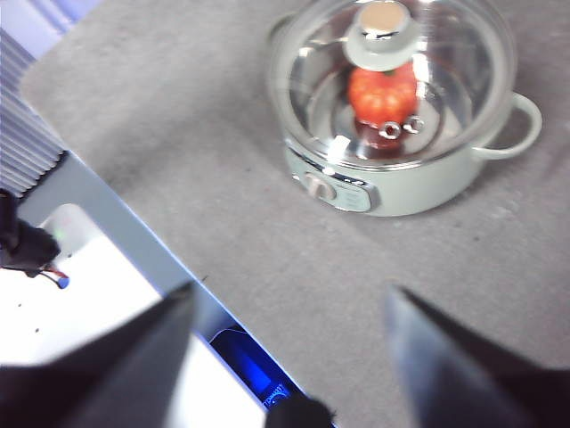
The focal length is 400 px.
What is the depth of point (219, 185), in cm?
55.3
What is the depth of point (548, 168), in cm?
46.8
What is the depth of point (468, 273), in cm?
44.5
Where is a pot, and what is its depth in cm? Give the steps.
Pixel: (401, 191)
Opposite edges: (273, 108), (538, 108)
Apparent span = 538 - 273 = 265 px
Actual span ≈ 24.9 cm
Distance from the camera = focal length × actual span / apparent span = 400 × 24.9 / 265 = 37.6 cm
